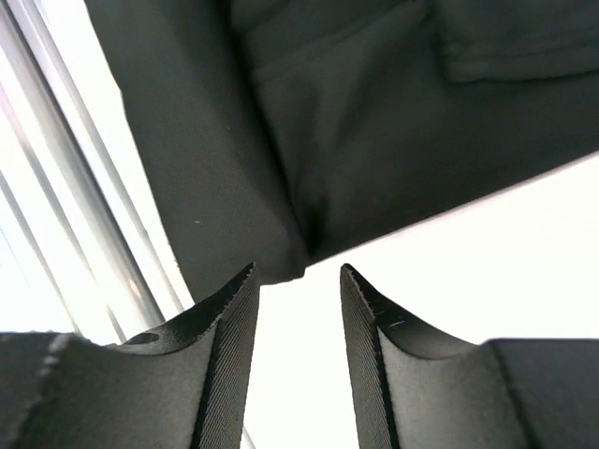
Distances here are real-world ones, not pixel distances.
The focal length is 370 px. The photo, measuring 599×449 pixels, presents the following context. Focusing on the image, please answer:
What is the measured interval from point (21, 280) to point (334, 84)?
0.793 feet

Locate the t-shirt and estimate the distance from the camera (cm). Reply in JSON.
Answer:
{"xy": [393, 122], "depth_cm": 18.3}

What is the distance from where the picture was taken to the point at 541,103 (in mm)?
169

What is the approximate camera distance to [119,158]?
24.4cm

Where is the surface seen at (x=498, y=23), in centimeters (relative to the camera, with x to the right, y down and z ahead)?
(9.2, -9.2, 16.8)

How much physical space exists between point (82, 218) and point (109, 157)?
0.143ft

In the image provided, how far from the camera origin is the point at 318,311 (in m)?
0.21

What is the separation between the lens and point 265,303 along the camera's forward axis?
221 mm

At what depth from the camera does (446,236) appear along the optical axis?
0.623ft

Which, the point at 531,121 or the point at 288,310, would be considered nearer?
the point at 531,121

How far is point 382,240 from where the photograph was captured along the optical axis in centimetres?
19.8

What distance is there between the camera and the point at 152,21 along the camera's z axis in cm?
18.8

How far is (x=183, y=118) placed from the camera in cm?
19.5

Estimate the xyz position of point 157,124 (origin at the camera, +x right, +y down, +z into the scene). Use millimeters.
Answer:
(-77, -54, 203)

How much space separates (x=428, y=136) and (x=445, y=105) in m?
0.02

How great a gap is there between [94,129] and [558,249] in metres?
0.28

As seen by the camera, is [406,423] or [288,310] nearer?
[406,423]

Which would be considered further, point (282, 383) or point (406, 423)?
point (282, 383)
